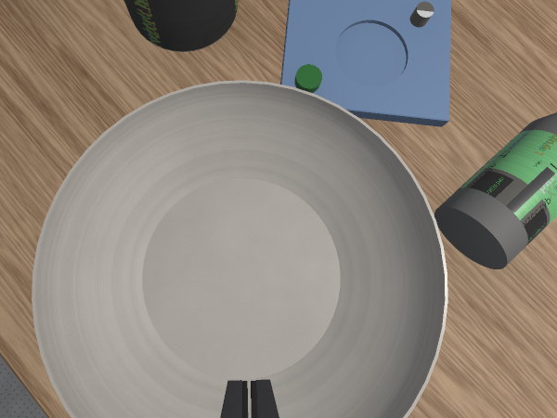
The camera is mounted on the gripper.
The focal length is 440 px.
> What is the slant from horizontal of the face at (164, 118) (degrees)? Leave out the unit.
59
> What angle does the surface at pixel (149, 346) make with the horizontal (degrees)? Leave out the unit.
33
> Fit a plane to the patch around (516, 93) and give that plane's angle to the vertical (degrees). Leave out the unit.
90
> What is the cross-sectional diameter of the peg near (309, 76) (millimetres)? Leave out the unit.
15
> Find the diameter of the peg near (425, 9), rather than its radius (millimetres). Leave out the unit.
10
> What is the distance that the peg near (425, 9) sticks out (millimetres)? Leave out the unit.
10
